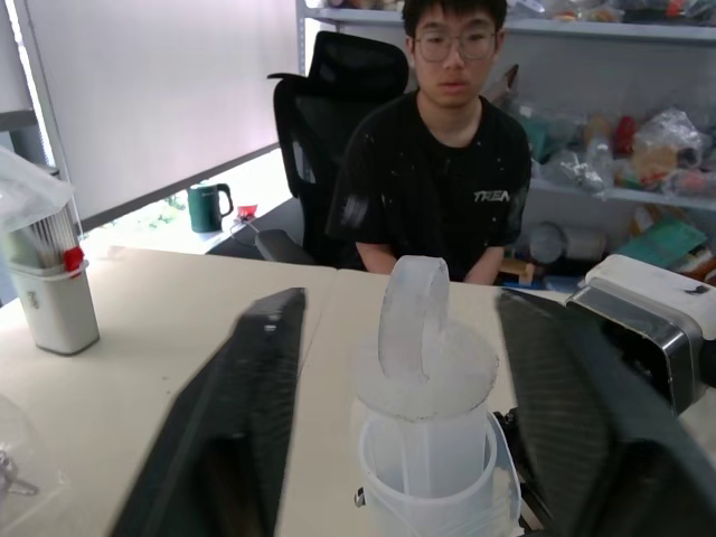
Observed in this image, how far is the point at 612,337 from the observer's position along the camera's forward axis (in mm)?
150

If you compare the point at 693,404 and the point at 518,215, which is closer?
the point at 693,404

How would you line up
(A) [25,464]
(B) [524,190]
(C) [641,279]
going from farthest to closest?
(B) [524,190]
(A) [25,464]
(C) [641,279]

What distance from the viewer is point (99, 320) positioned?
0.525 metres

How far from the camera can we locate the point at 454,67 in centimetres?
79.4

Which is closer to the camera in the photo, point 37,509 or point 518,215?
point 37,509

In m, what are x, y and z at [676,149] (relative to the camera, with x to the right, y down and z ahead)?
(1.024, -0.391, 1.399)

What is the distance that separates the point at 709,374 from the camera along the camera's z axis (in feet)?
0.445

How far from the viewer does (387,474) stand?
113mm

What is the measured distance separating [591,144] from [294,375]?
168.2cm

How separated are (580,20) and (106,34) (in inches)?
52.19

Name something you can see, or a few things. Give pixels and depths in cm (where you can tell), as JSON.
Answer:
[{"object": "black shirt", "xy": [442, 180], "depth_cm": 92.8}, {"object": "black office chair", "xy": [336, 123]}]

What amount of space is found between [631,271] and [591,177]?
1474 mm

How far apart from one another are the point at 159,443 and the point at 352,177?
2.904ft

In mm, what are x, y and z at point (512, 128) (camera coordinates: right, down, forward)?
(342, -313, 963)

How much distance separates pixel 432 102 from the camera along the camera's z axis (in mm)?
850

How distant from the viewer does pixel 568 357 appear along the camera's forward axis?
73 millimetres

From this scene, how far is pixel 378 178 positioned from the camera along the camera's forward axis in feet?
2.981
